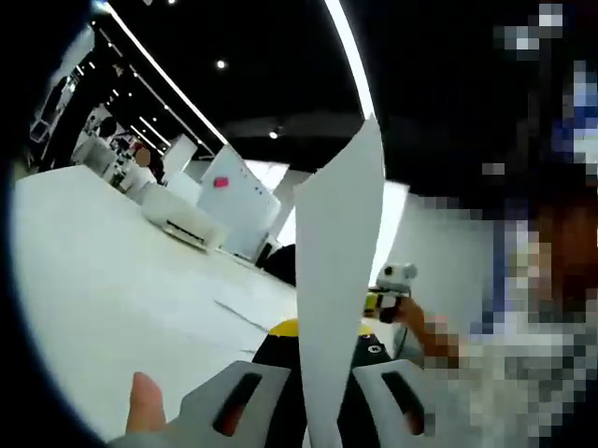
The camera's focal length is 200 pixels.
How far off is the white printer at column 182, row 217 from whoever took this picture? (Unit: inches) Roughly 27 inches from the viewpoint.
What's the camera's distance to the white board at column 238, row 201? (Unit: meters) The depth is 1.36 meters.
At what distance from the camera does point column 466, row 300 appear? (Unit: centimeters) About 177 centimeters.
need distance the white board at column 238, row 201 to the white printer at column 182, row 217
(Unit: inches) My estimate is 27 inches.
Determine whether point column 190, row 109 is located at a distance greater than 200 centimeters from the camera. yep
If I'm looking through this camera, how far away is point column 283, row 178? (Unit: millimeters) Point column 283, row 178 sits about 3767 millimeters away.
